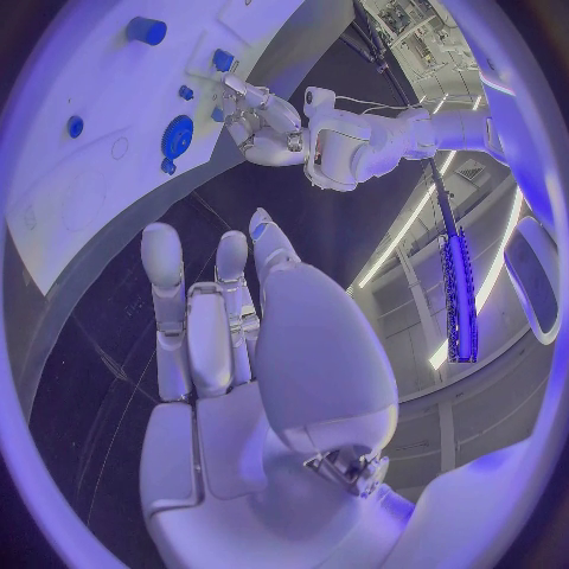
> What's the distance from my viewpoint to the spot at pixel 410,276? Tell me briefly.
Approximately 196.5cm.
> Which is closer to the camera if you compare the spot at pixel 404,356 and the spot at pixel 212,237? Answer in a sentence.
That's the spot at pixel 212,237.
> What's the length of the vector from the spot at pixel 404,356 to the spot at pixel 140,208? Answer in a sentence.
The distance is about 311.7cm.
> What's the distance from my viewpoint to the spot at pixel 415,236? Tell me briefly.
228.4cm, roughly.
